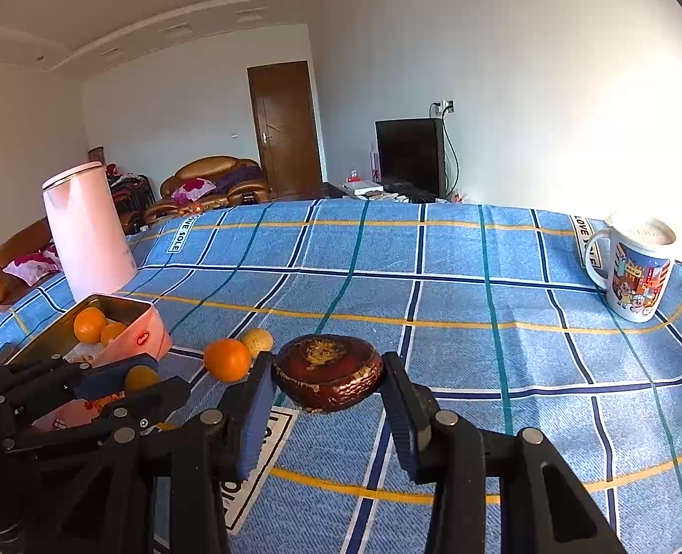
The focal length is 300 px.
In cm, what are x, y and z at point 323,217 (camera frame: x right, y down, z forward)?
(-2.3, -8.1, 40.4)

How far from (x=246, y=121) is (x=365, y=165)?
2.108 m

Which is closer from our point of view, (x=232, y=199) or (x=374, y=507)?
(x=374, y=507)

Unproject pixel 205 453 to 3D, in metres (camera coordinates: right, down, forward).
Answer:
(-0.033, 0.044, 0.060)

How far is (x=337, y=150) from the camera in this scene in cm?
362.7

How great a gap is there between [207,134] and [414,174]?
129.74 inches

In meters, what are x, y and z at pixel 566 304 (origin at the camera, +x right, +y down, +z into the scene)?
(0.240, 0.028, 0.251)

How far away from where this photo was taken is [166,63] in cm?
289.9

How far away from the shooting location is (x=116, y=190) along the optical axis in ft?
9.848

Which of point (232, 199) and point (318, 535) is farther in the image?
point (232, 199)

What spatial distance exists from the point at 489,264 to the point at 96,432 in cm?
36.6

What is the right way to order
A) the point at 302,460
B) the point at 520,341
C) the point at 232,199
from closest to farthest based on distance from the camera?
the point at 302,460, the point at 520,341, the point at 232,199

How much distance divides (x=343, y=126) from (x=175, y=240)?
3196 millimetres

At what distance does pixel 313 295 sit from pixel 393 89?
2.179 meters

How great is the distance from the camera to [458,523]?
0.132 ft

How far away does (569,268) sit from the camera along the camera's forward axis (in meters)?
0.286

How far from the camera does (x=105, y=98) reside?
2.748m

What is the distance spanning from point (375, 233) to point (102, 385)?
0.330 metres

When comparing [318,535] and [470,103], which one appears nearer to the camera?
[318,535]

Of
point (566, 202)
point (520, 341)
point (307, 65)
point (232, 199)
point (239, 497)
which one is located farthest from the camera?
point (307, 65)

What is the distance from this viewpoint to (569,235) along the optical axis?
0.996 feet

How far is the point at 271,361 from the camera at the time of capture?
0.363 feet

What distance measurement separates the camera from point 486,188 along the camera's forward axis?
53.18 inches
